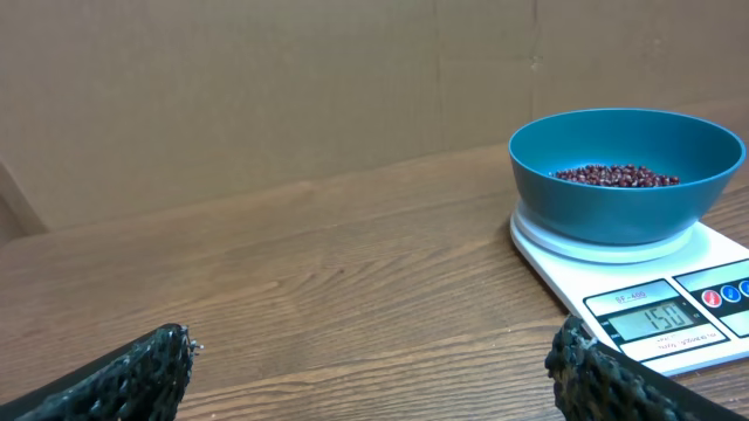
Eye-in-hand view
- In gripper-forward terms, how far away is the white scale at column 657, row 296 from the tips?
(A) 23.0 cm
(B) 15.0 cm
- (B)
- How far the fingers are from the bowl at column 672, row 142?
(A) 115.0 cm
(B) 66.3 cm
(C) 38.2 cm
- (C)
- What lateral correction lines the TCP up with the white scale at column 657, row 296?
(A) left: 20.6 cm
(B) right: 20.6 cm
- (B)
